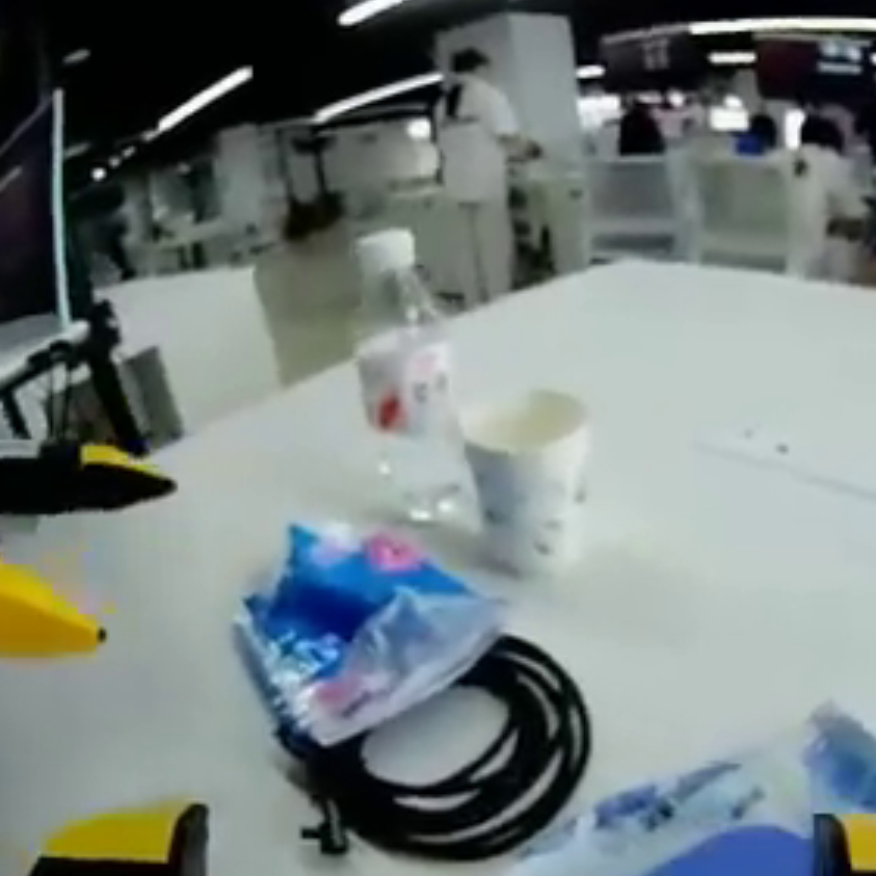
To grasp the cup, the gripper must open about 5.2cm.
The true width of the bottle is 5.2cm.
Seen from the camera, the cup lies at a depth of 33.8cm.
